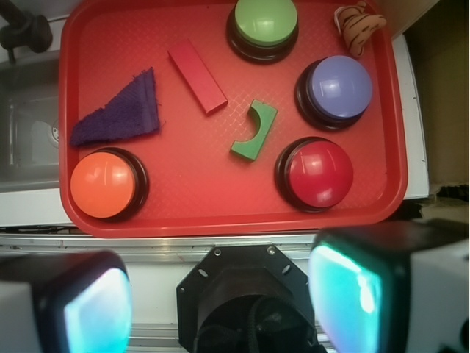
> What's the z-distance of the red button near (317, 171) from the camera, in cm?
25.0 centimeters
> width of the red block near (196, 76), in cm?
2.9 centimeters
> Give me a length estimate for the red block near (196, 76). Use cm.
9.5 centimeters
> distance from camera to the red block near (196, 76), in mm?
281 millimeters
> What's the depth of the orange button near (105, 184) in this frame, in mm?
249 millimeters
